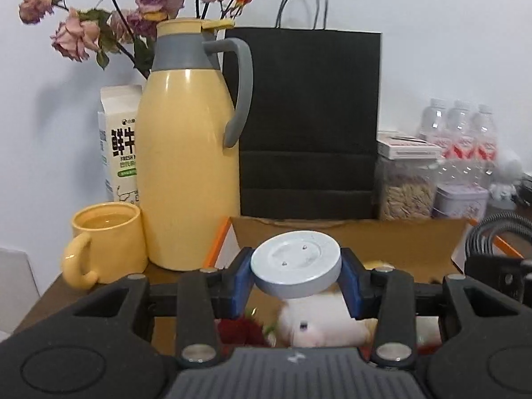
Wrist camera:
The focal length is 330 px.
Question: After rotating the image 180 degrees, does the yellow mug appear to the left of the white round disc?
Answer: no

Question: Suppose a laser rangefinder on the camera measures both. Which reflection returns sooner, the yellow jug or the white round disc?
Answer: the white round disc

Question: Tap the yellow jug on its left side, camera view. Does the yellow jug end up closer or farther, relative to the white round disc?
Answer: closer

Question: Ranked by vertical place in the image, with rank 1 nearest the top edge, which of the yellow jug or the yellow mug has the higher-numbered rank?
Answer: the yellow mug

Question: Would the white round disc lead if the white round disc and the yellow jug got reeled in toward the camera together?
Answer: yes

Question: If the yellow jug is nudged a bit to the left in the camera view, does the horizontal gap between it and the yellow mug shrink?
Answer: yes

